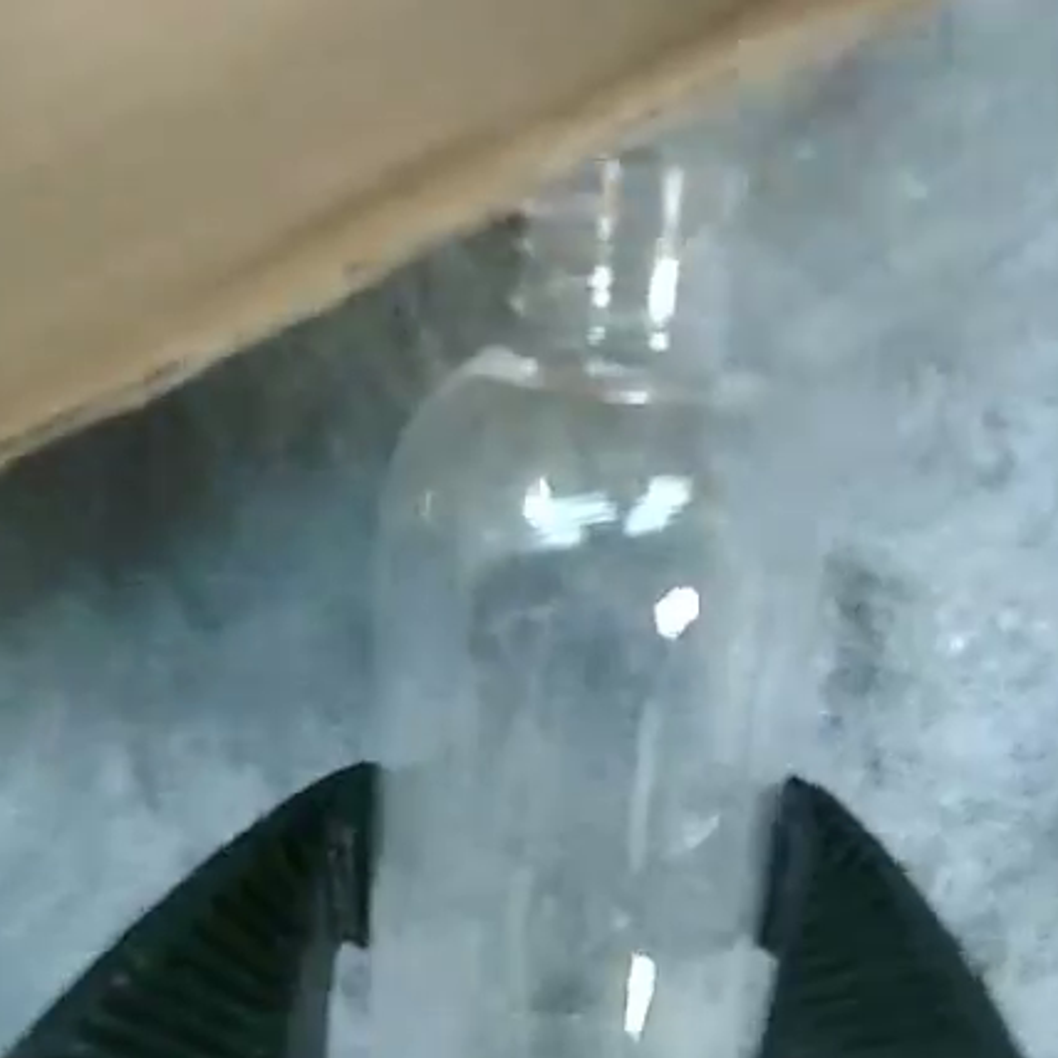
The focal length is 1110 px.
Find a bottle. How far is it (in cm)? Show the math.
Location: (595, 595)
Edge pixels: (376, 660), (797, 666)
Span in pixels = √((797 − 376)² + (666 − 660)²) = 421 px
True span ≈ 4.8 cm
Depth = focal length × true span ÷ span in pixels = 1110 × 4.8 ÷ 421 = 12.7 cm
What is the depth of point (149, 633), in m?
0.132
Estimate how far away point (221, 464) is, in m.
0.123
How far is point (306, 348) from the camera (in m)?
0.118
